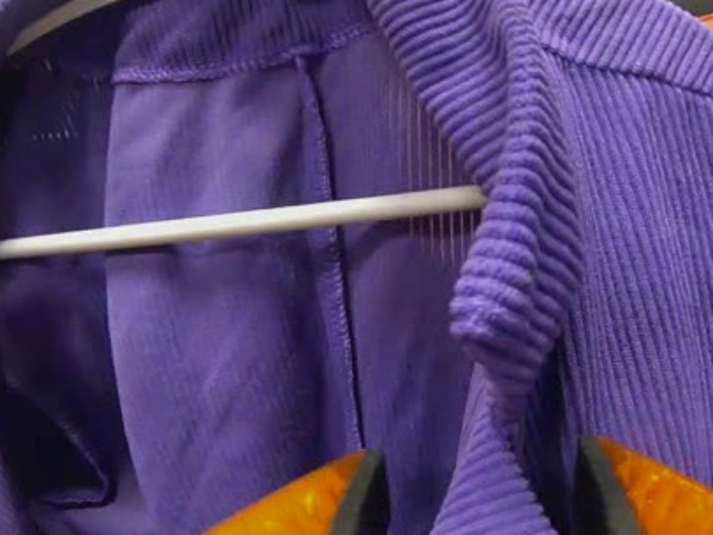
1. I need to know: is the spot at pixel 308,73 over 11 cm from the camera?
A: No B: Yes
B
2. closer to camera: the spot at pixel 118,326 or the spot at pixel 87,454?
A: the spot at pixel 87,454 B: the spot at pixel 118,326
B
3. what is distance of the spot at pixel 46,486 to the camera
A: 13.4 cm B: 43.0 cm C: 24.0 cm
C
